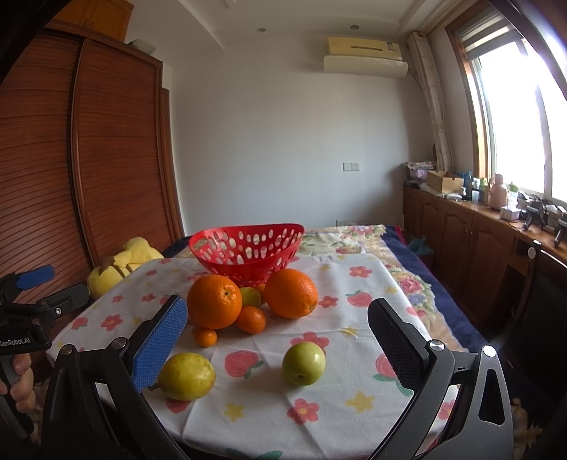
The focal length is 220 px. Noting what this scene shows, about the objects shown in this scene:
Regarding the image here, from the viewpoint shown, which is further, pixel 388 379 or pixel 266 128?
pixel 266 128

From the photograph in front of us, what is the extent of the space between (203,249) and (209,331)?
23.1 cm

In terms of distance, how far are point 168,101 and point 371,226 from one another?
247.0 cm

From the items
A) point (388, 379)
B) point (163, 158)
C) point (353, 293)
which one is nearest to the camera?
point (388, 379)

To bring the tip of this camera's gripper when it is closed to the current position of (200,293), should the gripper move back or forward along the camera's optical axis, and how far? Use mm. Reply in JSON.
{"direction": "forward", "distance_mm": 132}

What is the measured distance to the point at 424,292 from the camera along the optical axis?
71.9 cm

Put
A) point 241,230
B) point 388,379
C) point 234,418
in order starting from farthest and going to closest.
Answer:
point 241,230 > point 388,379 > point 234,418

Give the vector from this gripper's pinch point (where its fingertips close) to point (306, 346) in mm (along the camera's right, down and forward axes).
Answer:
(31, 89, 91)

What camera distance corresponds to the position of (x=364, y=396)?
18.2 cm

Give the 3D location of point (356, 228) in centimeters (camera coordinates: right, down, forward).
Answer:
(55.0, -4.2, 146.6)

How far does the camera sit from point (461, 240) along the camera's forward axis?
1.079m

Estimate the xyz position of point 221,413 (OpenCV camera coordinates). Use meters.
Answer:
(-0.062, 0.200, 0.176)

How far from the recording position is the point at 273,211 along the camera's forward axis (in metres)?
2.296

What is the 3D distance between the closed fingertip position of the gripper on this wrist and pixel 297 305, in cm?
19.3

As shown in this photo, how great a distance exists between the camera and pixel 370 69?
1.575 meters

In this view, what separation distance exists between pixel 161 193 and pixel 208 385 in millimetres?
1385

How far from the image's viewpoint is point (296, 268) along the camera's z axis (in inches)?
19.91

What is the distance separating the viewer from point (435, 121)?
1428 mm

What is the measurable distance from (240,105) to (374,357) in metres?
2.336

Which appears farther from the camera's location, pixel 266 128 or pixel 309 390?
pixel 266 128

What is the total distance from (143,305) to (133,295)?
0.218 ft

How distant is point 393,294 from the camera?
0.356m

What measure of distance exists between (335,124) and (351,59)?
713mm

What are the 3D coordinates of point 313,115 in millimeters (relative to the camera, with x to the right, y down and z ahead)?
(347, -1169, 1917)

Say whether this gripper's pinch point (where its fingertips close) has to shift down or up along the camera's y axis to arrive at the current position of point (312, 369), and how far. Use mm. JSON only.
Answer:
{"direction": "down", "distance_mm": 108}

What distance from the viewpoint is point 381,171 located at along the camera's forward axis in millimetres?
2005
